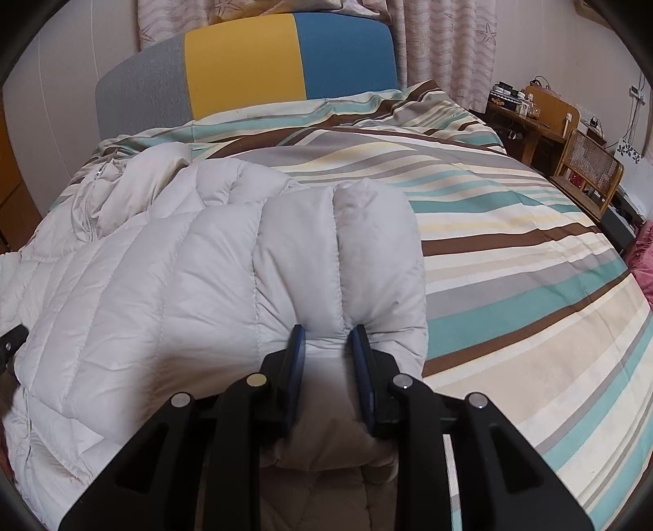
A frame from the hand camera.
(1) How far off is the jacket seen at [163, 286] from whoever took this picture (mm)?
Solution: About 103 mm.
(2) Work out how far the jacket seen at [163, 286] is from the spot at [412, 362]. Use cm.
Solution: Around 12.2 cm, point to point.
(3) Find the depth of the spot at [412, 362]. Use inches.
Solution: The spot at [412, 362] sits about 4.0 in away.
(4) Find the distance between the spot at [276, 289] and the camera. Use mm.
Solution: 115 mm or so.
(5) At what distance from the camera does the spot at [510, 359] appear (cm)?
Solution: I'd estimate 11.3 cm.
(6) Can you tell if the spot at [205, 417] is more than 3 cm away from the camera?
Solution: Yep.
